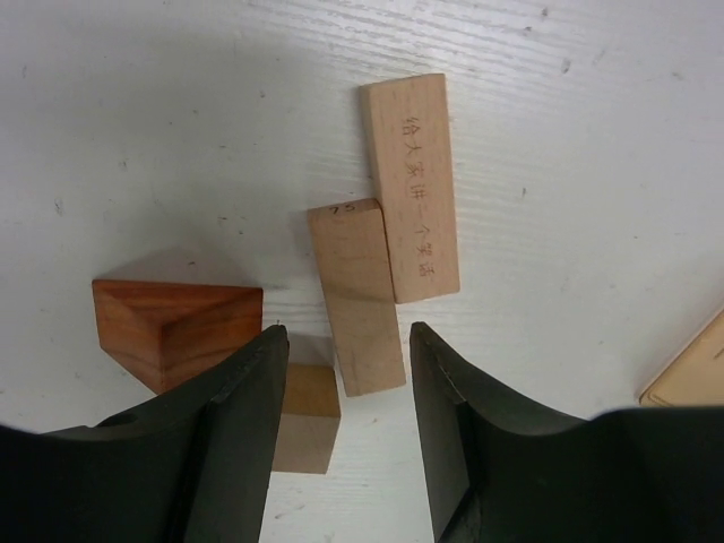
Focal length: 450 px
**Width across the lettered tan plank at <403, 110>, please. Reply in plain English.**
The real-world width of the lettered tan plank at <403, 110> is close to 2.5 centimeters.

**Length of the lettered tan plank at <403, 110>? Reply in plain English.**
The overall length of the lettered tan plank at <403, 110> works out to 7.4 centimeters.

